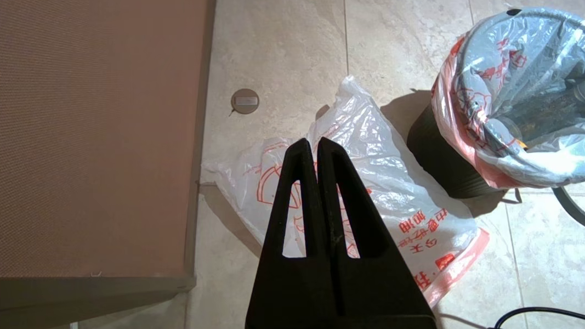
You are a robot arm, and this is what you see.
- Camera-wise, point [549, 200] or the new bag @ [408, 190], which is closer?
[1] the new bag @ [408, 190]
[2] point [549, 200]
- [1]
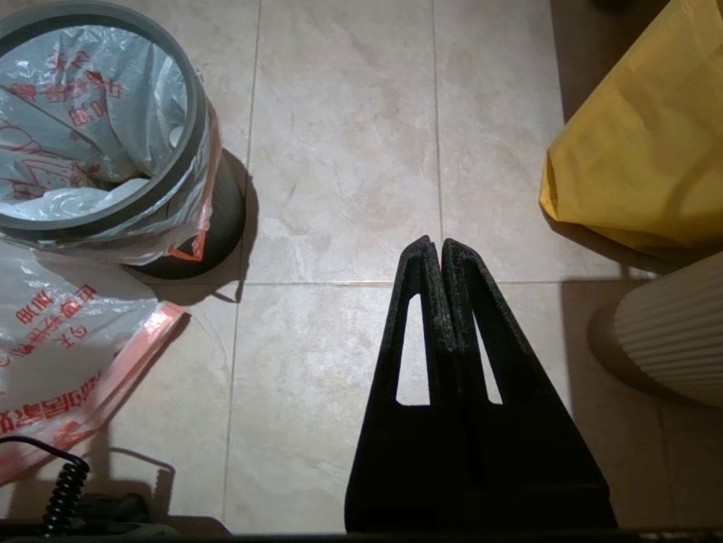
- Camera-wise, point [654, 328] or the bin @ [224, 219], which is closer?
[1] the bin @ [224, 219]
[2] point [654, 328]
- [2]
